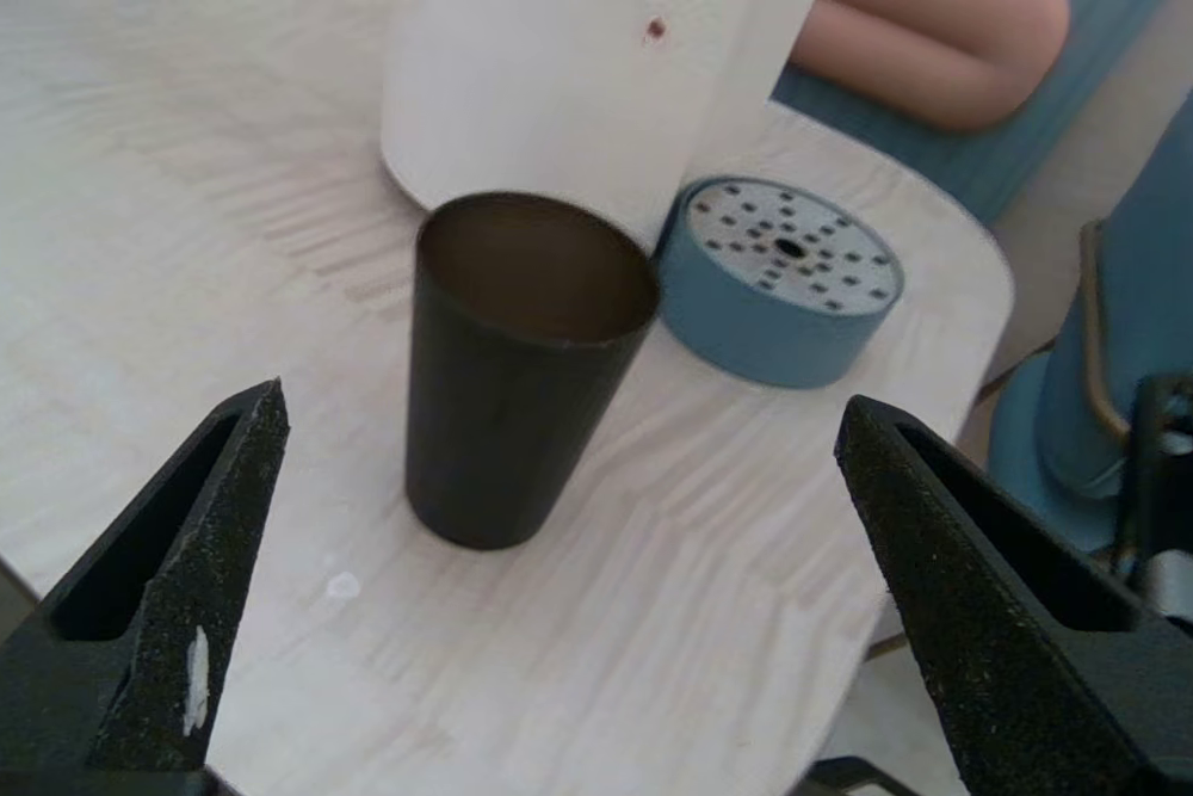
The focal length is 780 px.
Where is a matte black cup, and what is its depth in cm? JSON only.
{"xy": [511, 370], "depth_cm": 23.9}
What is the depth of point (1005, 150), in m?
1.090
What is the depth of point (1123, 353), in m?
0.794
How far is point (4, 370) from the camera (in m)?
0.336
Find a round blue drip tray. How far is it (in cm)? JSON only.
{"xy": [779, 281], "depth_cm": 39.7}
